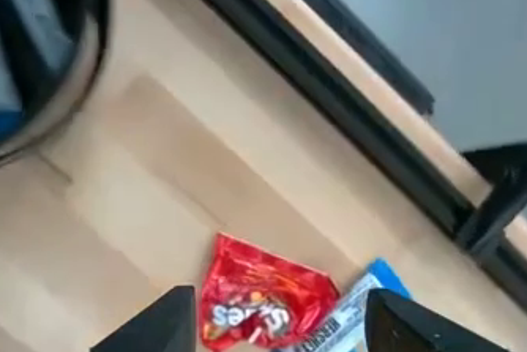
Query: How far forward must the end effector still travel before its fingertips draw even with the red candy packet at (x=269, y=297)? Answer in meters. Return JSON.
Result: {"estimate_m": 0.165}
